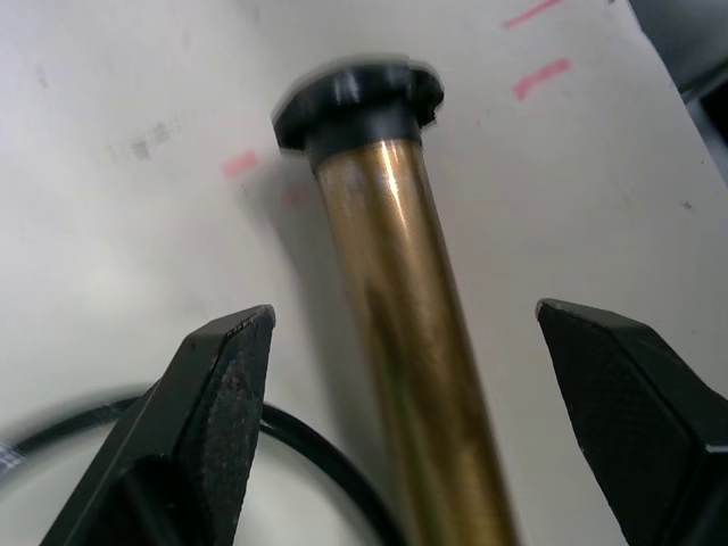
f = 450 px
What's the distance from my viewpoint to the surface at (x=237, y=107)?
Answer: 15.3cm
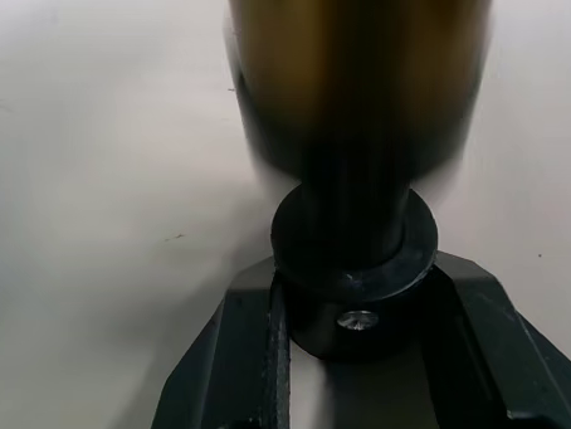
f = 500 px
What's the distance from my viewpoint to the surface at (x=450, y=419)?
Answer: 7.1cm
